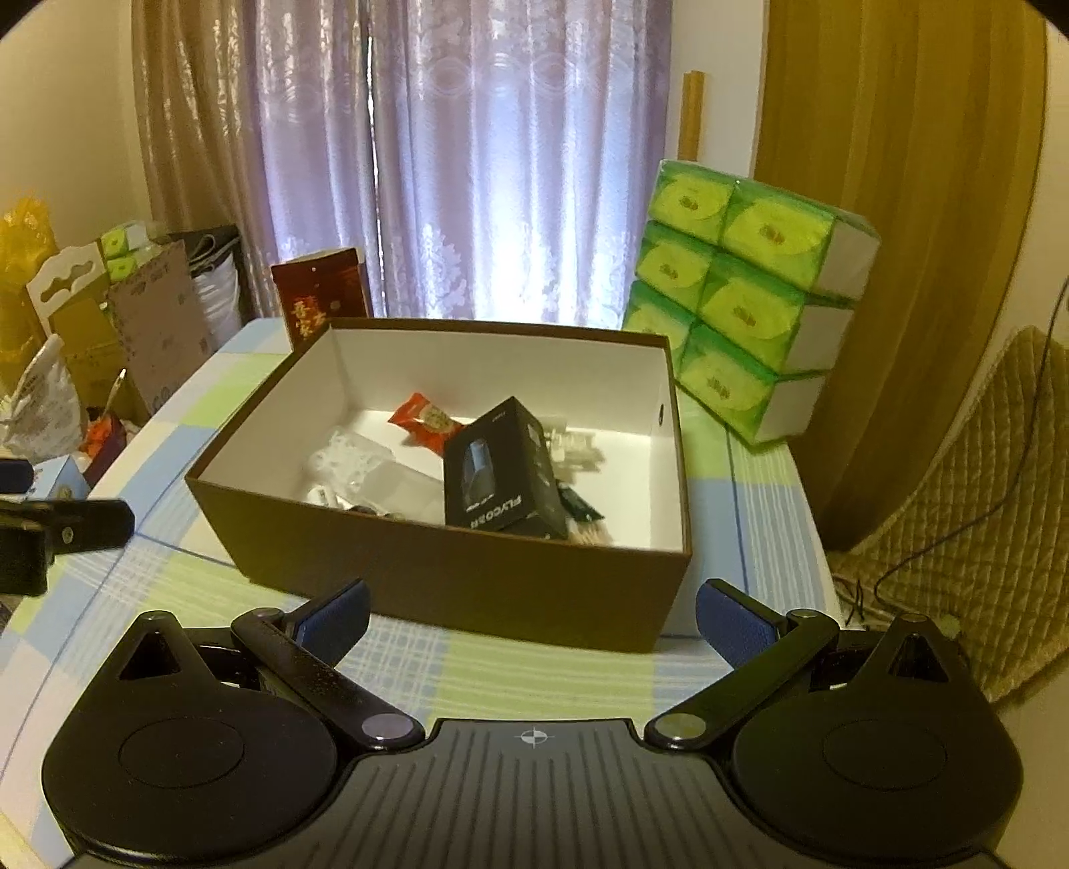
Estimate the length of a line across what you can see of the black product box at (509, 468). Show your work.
Physical size ≈ 9.0 cm
Opposite edges: (443, 472), (551, 467)
Size in the image = √((551 - 443)² + (472 - 467)²) = 108 px
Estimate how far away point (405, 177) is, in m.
1.281
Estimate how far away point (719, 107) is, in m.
0.609
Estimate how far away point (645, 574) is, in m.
0.266
